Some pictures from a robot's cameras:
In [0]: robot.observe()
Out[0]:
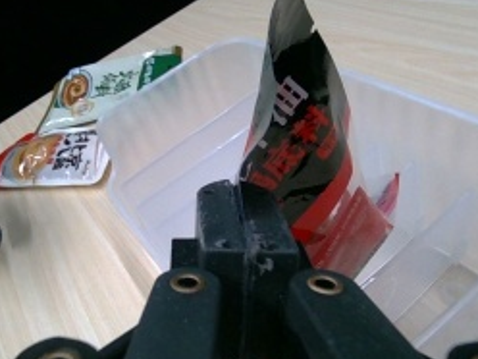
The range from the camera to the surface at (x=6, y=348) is 11.0 inches.
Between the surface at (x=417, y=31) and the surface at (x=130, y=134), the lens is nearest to the surface at (x=130, y=134).
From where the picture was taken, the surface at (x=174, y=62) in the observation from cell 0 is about 20.1 inches away.
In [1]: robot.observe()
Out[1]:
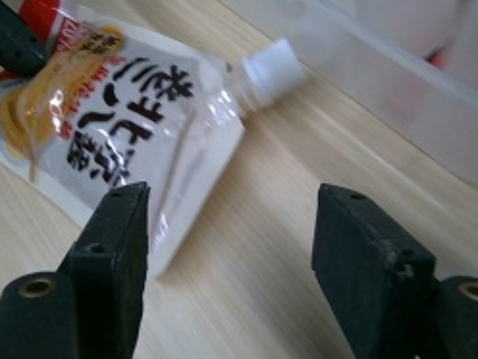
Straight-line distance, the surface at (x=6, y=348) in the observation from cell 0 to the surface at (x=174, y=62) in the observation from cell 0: 14.2 inches.
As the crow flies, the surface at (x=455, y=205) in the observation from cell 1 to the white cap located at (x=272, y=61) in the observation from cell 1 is 3.1 inches.
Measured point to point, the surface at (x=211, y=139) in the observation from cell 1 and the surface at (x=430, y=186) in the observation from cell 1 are 3.0 inches apart.
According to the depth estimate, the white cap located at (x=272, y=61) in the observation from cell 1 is 6.2 inches from the camera.
